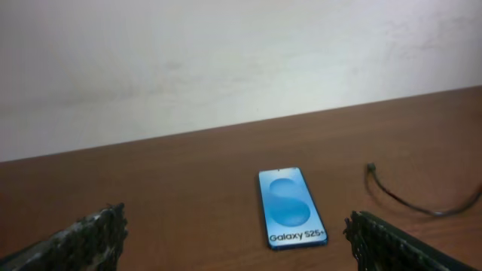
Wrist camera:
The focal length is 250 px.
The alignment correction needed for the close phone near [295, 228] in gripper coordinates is 7 centimetres right and 18 centimetres down.
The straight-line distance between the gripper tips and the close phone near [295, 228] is 25 centimetres.
